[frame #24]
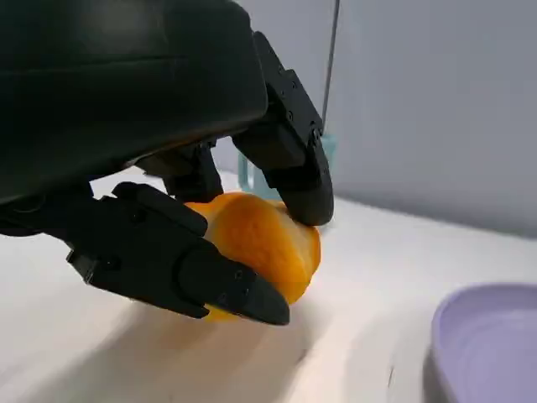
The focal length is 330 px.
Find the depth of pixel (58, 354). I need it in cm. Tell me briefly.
16.7 cm, roughly.
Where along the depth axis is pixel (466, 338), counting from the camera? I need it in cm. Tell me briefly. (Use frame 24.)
18.1 cm from the camera.
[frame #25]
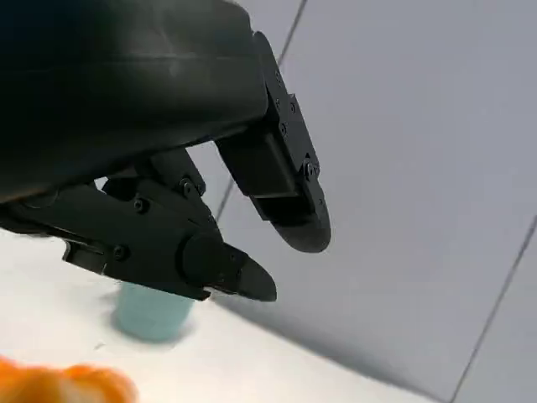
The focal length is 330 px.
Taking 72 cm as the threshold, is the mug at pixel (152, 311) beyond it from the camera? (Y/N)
N
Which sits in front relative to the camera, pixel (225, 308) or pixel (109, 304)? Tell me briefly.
Pixel (109, 304).
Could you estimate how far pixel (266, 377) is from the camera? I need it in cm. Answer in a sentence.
The depth is 33.2 cm.
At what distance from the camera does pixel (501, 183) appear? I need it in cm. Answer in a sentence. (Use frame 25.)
It's 40.1 cm away.
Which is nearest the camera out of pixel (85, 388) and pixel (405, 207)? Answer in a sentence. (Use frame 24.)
The nearer one is pixel (85, 388).
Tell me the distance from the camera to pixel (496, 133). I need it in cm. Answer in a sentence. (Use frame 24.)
The camera is 36.1 cm from pixel (496, 133).
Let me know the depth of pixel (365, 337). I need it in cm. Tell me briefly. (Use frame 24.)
19.7 cm or so.
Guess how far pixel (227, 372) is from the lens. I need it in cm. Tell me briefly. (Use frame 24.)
Close to 16.4 cm.
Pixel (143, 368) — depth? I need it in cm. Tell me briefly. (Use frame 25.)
27.3 cm, roughly.
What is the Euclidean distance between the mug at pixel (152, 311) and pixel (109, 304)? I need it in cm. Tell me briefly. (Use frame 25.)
Approximately 7.2 cm.
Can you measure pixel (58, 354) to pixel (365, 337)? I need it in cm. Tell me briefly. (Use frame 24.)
Best guess: 16.8 cm.
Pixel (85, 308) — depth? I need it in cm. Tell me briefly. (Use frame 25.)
32.1 cm.
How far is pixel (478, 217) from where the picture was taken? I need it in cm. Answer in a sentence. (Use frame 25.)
It's about 40.8 cm away.
